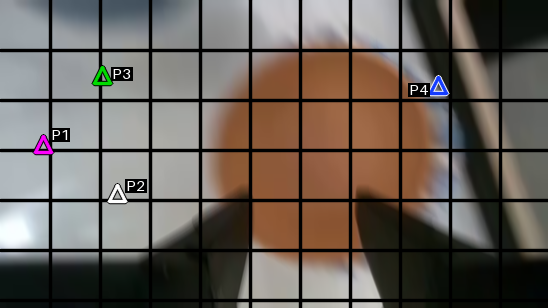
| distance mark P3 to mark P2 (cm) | 12 |
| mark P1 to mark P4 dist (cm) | 38 |
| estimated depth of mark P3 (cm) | 27 |
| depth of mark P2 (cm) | 27 |
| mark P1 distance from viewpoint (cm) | 27 |
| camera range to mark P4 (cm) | 25 |
